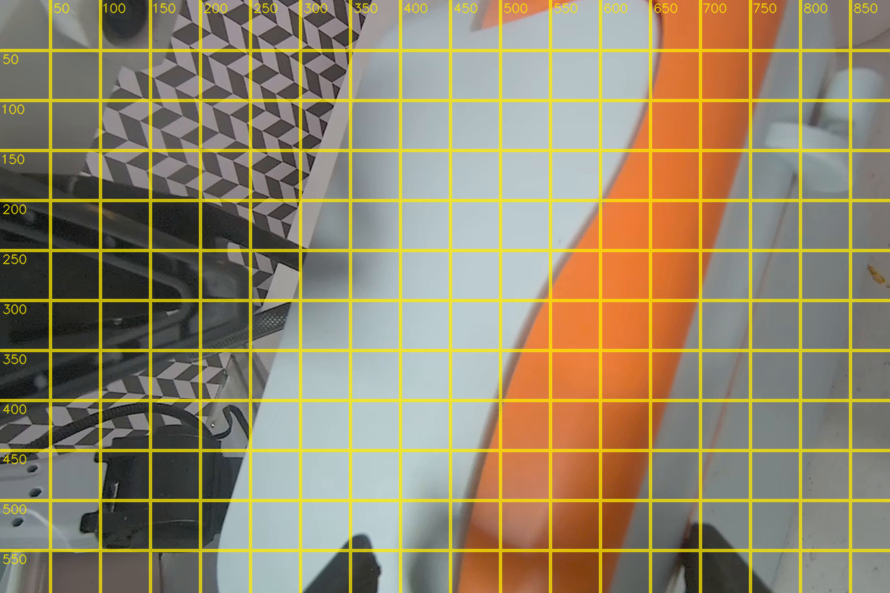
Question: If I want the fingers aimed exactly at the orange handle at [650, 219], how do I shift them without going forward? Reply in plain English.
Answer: 2.6 cm right and 6.2 cm up, roughly.

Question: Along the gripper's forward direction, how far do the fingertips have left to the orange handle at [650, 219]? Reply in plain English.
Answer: 1.5 cm in the pointing direction.

